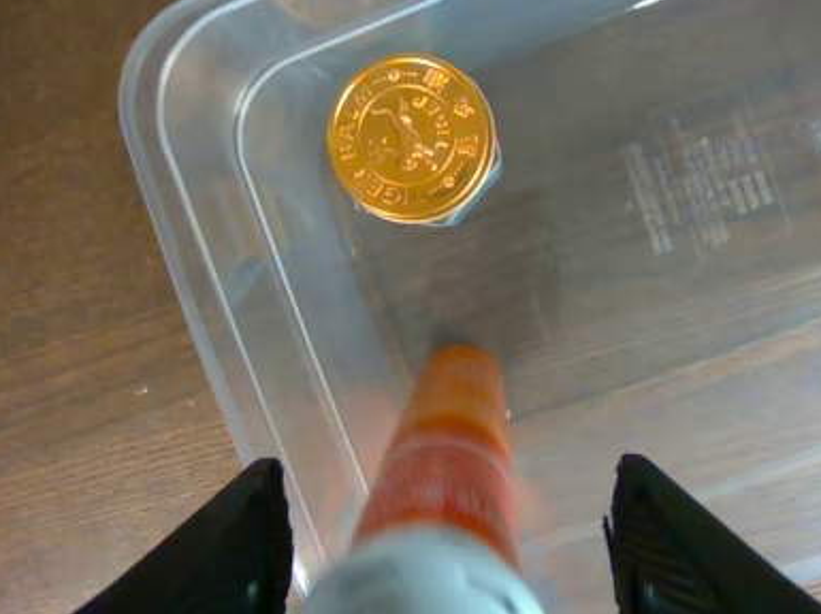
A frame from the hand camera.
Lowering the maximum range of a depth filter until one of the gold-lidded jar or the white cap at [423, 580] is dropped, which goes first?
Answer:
The gold-lidded jar
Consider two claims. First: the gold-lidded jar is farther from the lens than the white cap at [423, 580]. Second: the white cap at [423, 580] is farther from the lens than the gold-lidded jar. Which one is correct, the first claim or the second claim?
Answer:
The first claim
